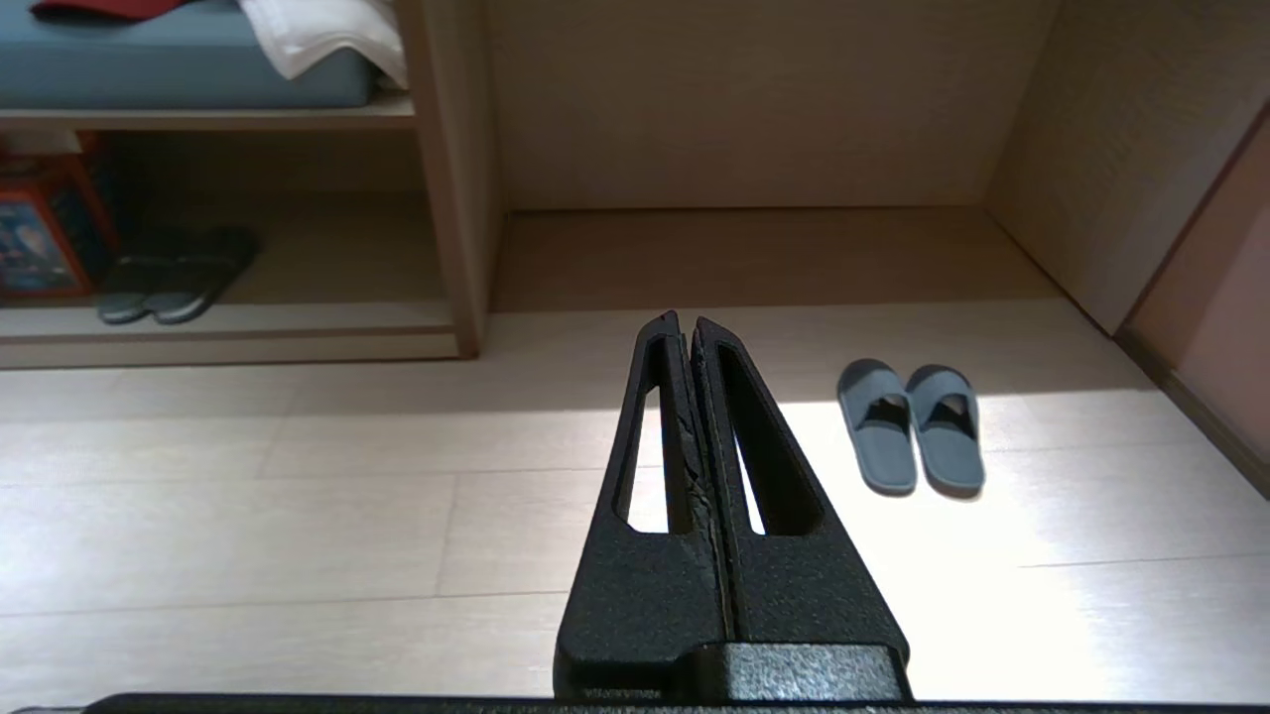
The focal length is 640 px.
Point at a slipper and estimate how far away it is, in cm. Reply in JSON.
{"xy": [870, 395], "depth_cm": 99.9}
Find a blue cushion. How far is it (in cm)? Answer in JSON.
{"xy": [183, 60], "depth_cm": 81.4}
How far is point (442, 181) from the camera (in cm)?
90.8
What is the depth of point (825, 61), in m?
1.342
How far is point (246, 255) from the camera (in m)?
1.198
